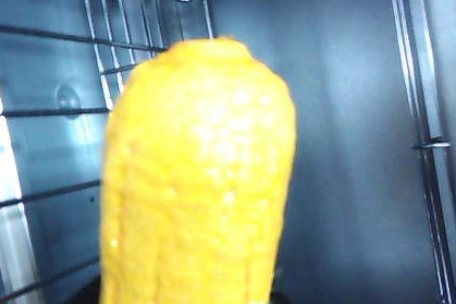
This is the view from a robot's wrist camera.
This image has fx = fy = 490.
How far does the corn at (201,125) lie from the point of view of this shot in metres? Just the number. 0.093
What side-to-side motion aligns the claw with the corn in metres? right: 0.004
In the picture from the camera on the wrist, what's the up/down difference between the corn and the gripper's direction line in metres? up: 0.050
